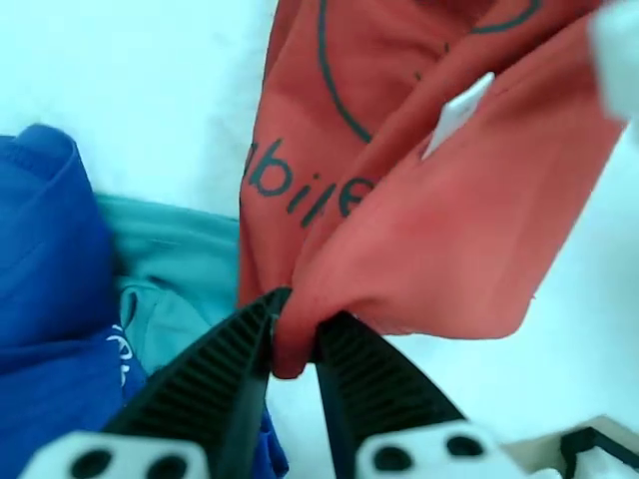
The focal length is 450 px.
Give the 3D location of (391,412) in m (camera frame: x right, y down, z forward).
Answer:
(0.014, 0.033, 0.087)

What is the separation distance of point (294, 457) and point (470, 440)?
16.4 cm

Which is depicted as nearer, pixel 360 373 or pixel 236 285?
pixel 360 373

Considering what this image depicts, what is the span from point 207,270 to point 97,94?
0.088m

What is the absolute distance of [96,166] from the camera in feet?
0.656

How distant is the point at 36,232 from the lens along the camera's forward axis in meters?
0.157

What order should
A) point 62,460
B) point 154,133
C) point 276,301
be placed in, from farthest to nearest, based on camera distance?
point 154,133 → point 276,301 → point 62,460

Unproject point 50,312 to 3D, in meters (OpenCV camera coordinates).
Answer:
(-0.098, 0.026, 0.166)

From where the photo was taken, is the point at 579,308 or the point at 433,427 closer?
the point at 433,427

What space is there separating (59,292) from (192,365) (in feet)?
0.313

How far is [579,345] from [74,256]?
0.662 feet

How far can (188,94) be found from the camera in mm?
187

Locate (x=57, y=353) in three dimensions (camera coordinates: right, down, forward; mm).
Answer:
(-99, 43, 171)

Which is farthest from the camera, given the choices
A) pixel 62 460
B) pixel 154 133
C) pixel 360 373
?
pixel 154 133

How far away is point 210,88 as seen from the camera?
0.185 metres

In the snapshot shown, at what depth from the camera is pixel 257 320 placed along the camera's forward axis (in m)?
0.117

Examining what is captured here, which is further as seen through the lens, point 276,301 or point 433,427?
point 276,301

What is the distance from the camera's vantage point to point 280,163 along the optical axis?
15.9 centimetres

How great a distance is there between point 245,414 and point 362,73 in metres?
0.118

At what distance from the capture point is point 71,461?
0.070m

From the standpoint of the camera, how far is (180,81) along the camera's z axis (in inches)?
7.34

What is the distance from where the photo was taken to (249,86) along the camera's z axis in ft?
0.599

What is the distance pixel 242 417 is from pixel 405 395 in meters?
0.033
